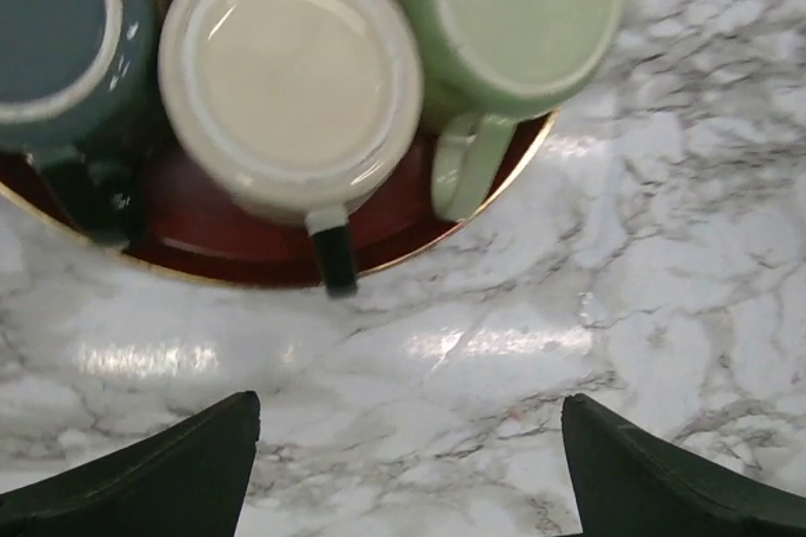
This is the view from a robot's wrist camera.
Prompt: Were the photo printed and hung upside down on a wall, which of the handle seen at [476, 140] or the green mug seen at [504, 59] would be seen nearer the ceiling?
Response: The handle

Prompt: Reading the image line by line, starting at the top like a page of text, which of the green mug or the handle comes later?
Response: The handle

